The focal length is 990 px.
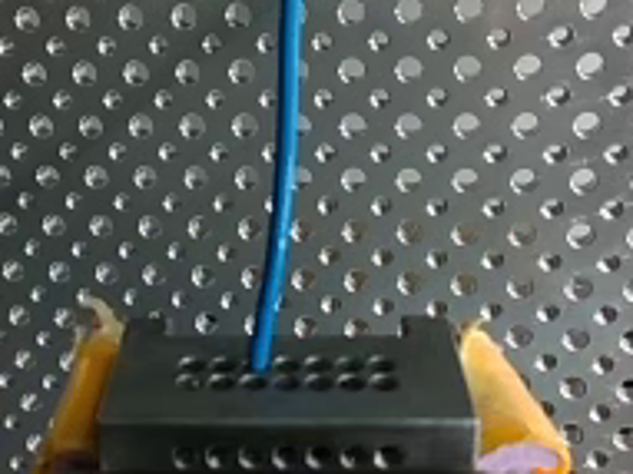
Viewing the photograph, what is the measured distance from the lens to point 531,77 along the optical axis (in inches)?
13.49

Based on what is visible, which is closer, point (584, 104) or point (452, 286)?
point (584, 104)

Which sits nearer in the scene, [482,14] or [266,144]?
[482,14]

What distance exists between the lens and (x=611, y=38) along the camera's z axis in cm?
33.4

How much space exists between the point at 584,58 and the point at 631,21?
0.018 m

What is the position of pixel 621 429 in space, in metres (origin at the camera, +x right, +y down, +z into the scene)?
(0.114, 0.072, 0.382)

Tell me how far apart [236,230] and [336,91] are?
6.6 centimetres

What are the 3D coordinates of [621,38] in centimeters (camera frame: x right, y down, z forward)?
(10.0, -6.5, 33.4)

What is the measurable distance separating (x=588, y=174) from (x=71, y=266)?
0.654 feet

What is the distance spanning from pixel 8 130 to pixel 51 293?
0.223 ft

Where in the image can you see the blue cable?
(283, 137)

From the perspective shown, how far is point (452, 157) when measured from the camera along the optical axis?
0.356 metres

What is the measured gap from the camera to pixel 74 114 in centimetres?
37.2

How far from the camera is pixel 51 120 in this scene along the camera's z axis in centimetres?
37.4

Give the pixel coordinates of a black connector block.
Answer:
(286,415)

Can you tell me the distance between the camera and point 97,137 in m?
0.374

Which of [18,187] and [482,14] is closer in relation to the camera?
[482,14]

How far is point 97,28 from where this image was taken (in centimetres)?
35.9

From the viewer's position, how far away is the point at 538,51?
1.113ft
